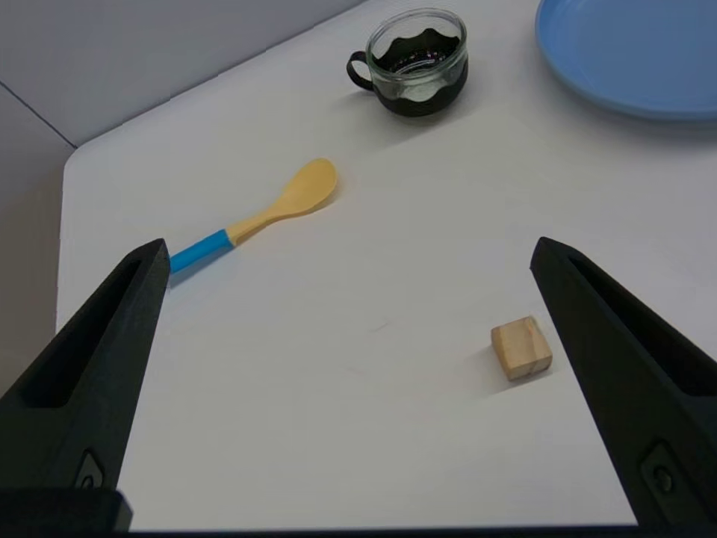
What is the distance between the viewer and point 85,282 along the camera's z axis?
0.420m

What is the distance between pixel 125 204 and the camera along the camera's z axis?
453 millimetres

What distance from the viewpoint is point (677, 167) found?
1.057ft

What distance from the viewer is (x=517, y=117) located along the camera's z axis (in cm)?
37.3

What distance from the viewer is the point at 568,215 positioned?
0.327 metres

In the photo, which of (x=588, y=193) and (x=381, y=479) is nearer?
(x=381, y=479)

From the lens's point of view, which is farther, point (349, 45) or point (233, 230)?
point (349, 45)

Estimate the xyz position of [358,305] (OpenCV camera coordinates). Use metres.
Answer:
(-0.001, 0.026, 0.337)

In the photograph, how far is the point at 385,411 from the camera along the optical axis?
0.982ft

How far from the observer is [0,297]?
2.242 feet

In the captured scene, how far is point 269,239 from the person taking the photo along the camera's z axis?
385 millimetres

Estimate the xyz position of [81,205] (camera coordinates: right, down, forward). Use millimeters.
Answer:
(-285, -65, 472)

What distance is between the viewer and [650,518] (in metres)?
0.083

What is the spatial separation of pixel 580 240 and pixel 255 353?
0.230 metres

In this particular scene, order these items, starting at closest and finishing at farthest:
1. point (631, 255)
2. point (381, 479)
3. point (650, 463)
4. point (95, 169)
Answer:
point (650, 463), point (381, 479), point (631, 255), point (95, 169)

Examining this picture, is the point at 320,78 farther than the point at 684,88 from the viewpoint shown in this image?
Yes

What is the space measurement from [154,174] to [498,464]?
0.393 metres

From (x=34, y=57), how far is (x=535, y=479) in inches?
21.14

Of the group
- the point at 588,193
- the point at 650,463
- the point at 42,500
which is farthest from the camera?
the point at 588,193

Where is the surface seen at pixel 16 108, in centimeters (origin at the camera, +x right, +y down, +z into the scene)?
(-35.0, -16.5, 46.6)

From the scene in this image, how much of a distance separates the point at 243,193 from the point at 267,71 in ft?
0.497

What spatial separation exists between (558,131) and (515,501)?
0.250m

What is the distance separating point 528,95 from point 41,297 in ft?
2.397
